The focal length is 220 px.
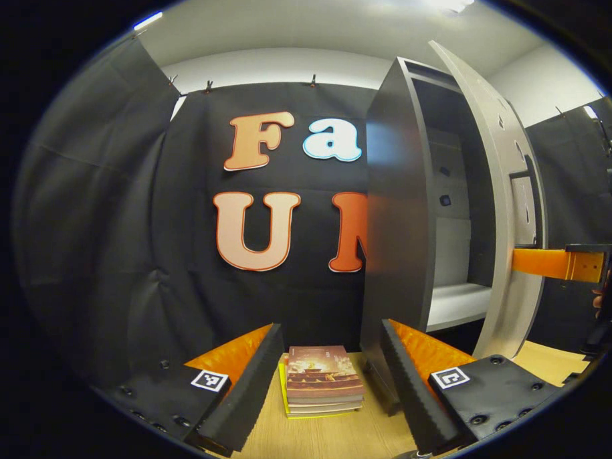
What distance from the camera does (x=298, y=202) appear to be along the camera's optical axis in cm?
78.6

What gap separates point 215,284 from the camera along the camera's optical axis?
0.786 m

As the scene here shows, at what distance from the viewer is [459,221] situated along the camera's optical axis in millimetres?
592

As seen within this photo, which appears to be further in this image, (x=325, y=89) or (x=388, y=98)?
(x=325, y=89)

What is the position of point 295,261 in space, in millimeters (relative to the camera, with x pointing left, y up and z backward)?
(38, -129, -768)

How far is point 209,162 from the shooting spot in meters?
0.815

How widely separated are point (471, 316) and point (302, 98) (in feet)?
3.669

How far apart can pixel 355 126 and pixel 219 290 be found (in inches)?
38.37

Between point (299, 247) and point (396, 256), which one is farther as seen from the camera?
point (299, 247)

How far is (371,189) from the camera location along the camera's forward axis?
624mm

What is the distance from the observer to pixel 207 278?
791 mm

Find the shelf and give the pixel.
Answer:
(459, 302)

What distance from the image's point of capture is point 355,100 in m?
0.876

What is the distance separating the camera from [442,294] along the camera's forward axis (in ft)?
1.552

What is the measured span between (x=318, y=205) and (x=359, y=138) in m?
0.394

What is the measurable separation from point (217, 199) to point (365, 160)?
2.021 ft

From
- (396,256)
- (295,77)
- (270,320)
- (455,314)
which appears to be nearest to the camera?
(455,314)

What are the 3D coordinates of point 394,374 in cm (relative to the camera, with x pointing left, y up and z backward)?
(-4.6, -9.3, -8.7)
